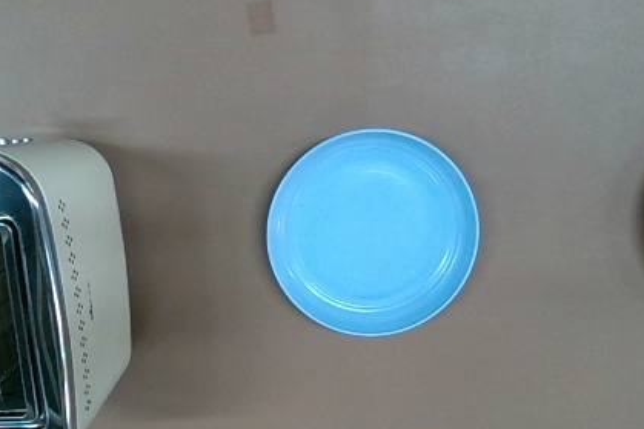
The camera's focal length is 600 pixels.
To shove the toaster toward the middle of the image, which side of it do you press on, left or right?
Answer:
left
If a printed copy of the photo were rotated by 180 degrees twice, where would the toaster be, right or left?
Answer:
left
